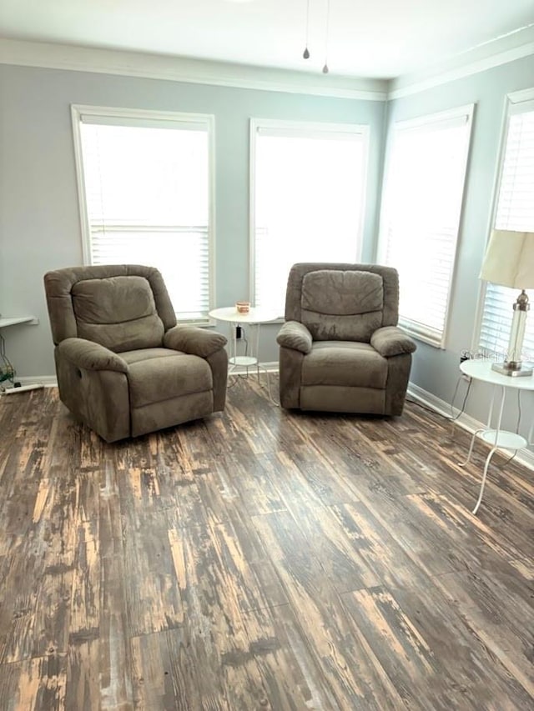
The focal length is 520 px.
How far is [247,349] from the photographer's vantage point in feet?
15.7

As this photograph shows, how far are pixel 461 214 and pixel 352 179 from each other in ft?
4.23

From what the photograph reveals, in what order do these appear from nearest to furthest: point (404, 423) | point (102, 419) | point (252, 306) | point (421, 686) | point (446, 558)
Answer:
point (421, 686), point (446, 558), point (102, 419), point (404, 423), point (252, 306)

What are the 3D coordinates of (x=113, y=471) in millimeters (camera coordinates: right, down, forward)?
(-881, 668, 2980)

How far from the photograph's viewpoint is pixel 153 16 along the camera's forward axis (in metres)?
3.06

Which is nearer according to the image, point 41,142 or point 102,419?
point 102,419

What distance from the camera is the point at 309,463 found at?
313cm

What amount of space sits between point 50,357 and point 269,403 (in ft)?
6.15

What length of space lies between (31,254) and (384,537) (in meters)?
3.33

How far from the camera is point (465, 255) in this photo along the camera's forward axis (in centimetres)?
370

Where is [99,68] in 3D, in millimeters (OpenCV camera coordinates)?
(-1242, -2130, 3842)

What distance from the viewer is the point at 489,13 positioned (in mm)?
2854

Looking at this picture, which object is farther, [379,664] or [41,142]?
[41,142]

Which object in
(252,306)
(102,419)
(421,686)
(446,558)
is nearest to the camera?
(421,686)

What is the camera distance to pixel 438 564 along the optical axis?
7.37 ft

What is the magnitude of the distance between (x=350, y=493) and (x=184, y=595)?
112 cm

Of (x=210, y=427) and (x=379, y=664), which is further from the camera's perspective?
(x=210, y=427)

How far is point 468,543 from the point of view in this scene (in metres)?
2.39

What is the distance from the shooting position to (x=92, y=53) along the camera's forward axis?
3.78 m

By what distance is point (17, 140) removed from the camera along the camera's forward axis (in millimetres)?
3840

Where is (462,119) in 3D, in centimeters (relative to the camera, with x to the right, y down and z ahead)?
(136, -164, 361)

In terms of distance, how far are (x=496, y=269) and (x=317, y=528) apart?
5.25 feet

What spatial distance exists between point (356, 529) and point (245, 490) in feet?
2.12
